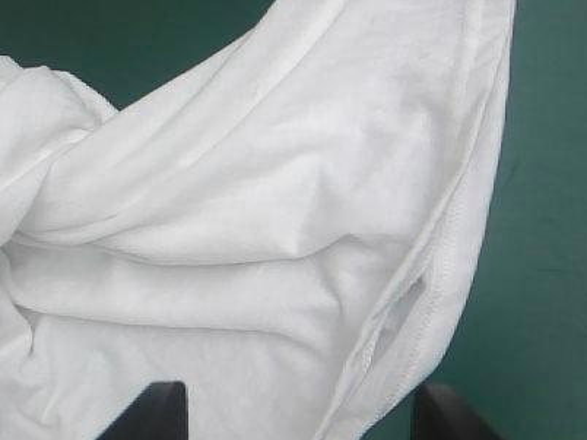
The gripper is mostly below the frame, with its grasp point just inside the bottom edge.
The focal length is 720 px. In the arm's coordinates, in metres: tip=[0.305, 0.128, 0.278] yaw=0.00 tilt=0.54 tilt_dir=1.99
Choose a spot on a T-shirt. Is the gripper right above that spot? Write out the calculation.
T-shirt: at (221, 221)
Where the gripper would land: (392, 378)
Offset right in the image: about -0.067 m
Offset up in the image: about 0.062 m
Image right, in the arm's axes = (cos(yaw), sin(yaw)) = (cos(0.00), sin(0.00)) = (1.000, 0.000)
Image up, in the arm's axes = (-sin(yaw), cos(yaw)) = (0.000, 1.000)
Move = offset right * image right + offset up * image up = -0.067 * (1.000, 0.000) + 0.062 * (0.000, 1.000) = (-0.067, 0.062) m
Goal = tip + move = (0.305, 0.128) + (-0.067, 0.062) = (0.238, 0.190) m
Distance to move = sqrt((-0.067)^2 + 0.062^2) = 0.091 m
Lined up (within 0.02 m)? 0.091 >= 0.02, so no
